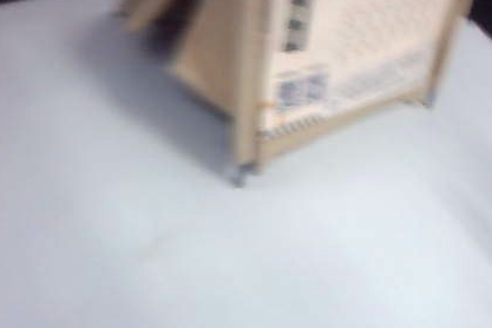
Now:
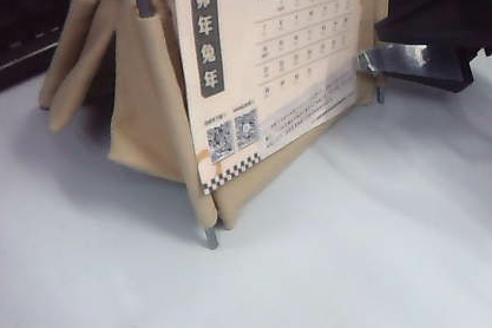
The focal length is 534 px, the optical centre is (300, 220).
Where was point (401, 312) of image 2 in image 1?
[410, 270]
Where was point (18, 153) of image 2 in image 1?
[78, 53]
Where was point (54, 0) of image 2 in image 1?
out of view
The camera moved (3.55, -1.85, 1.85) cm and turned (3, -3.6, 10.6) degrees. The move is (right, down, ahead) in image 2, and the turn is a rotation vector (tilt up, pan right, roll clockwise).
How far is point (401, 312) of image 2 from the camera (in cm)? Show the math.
Same point in image 1: (410, 270)
Lens distortion: small
With the camera's turn undone = (410, 270) rotated by (-3, 3.6, -10.6) degrees = (456, 274)
Shift in x = 456 - 401 = 55 px
Pixels from centre = 456 - 300 = 156 px
Depth = (focal length * move right - pixels from centre * move ahead) / shift = (534 * 3.55 - 156 * 1.85) / 55 = (1895.7 - 288.6) / 55 = 1607.1 / 55 = 29.2 cm
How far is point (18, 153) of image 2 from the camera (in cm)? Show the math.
Same point in image 1: (78, 53)
Lens distortion: small
With the camera's turn undone = (78, 53) rotated by (-3, 3.6, -10.6) degrees = (96, 126)
Shift in x = 96 - 18 = 78 px
Pixels from centre = 96 - 300 = -204 px
Depth = (focal length * move right - pixels from centre * move ahead) / shift = (534 * 3.55 - (-204) * 1.85) / 78 = (1895.7 - (-377.4)) / 78 = 2273.1 / 78 = 29.1 cm
